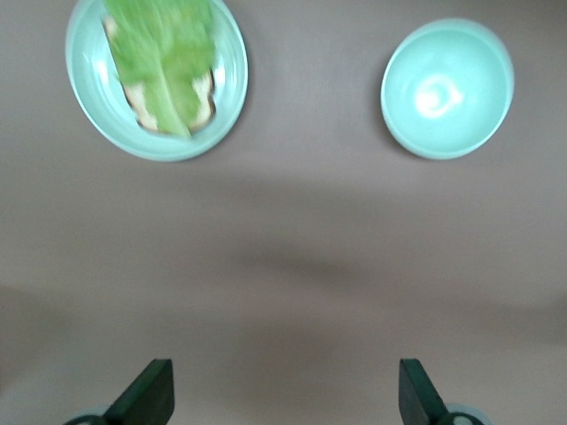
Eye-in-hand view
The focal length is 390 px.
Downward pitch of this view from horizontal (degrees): 77
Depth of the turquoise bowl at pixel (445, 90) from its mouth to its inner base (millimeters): 44
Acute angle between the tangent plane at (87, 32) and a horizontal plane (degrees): 18
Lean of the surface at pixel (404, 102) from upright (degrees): 68
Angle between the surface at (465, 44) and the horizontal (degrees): 55
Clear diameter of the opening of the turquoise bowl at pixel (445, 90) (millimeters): 130
